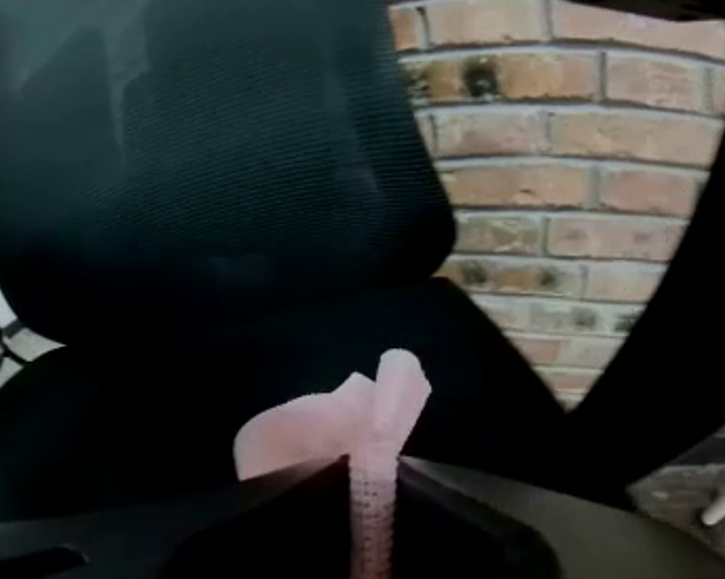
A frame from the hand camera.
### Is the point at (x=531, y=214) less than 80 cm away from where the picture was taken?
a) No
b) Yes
b)

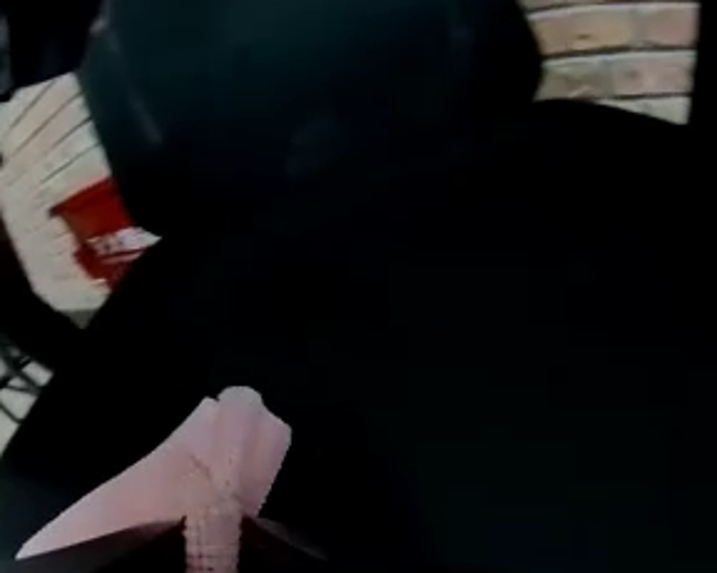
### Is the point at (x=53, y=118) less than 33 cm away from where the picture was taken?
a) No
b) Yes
a)

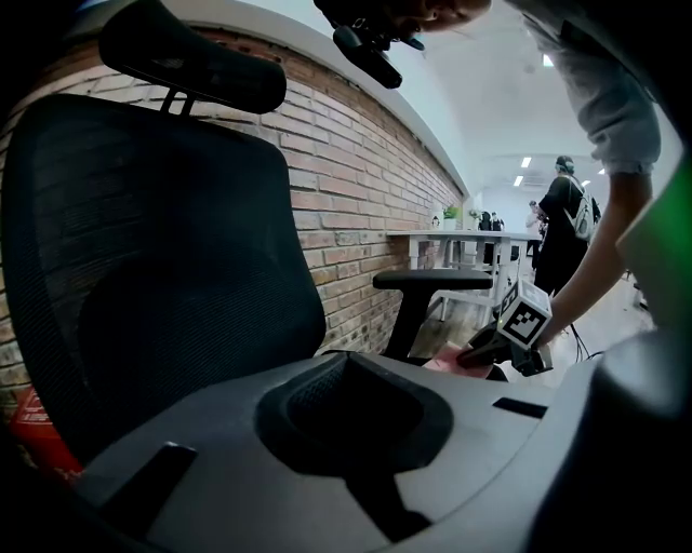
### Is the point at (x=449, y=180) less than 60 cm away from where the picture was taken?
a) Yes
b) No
b)

